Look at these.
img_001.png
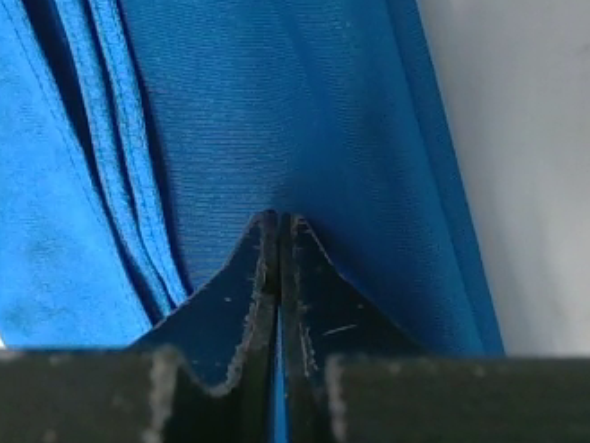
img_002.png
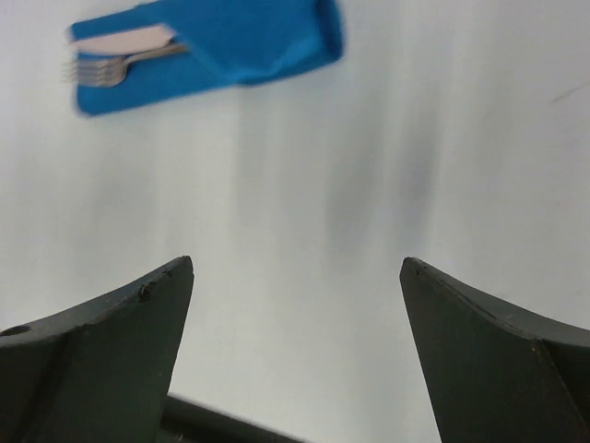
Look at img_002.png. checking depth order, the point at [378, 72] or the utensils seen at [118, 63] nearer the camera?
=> The point at [378, 72]
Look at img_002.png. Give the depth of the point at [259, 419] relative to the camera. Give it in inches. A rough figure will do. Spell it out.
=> Thirteen inches
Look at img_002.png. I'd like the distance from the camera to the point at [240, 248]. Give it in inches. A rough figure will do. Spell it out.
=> Thirteen inches
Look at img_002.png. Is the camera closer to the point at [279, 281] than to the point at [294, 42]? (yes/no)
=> No
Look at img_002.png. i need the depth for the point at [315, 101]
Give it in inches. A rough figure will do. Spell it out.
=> Eleven inches
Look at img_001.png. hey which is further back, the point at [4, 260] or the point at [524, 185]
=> The point at [4, 260]
